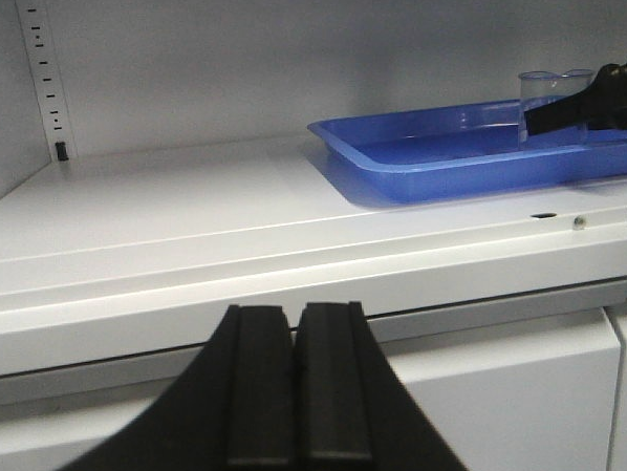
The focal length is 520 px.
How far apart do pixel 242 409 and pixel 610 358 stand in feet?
1.089

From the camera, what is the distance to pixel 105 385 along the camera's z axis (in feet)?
0.923

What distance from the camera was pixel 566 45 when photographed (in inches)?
29.55

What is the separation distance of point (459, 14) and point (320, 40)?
0.646 feet

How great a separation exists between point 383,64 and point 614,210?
436 mm

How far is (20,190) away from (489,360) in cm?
46.3

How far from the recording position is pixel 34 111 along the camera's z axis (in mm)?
605

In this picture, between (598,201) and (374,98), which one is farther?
(374,98)

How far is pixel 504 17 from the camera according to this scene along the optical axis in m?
0.719

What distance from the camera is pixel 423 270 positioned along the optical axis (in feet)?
0.974

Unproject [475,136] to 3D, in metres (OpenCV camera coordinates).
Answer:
(0.181, -0.110, 0.583)

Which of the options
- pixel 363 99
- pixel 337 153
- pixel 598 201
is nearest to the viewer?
pixel 598 201

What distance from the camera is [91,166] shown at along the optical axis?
600 millimetres

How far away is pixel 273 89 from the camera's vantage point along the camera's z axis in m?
0.686

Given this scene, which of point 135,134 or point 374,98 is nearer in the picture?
point 135,134

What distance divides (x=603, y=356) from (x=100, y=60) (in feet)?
2.000

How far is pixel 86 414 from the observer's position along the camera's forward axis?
290mm

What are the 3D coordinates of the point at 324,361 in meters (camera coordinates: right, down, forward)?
(0.002, 0.022, 0.092)

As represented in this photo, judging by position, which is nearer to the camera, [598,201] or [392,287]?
[392,287]

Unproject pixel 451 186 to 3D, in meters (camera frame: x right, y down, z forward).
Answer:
(0.099, -0.036, 0.375)

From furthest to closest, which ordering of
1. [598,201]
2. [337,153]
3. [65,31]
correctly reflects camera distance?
[65,31], [337,153], [598,201]

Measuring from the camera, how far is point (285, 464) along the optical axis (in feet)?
0.235

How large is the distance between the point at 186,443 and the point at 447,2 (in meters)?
0.740
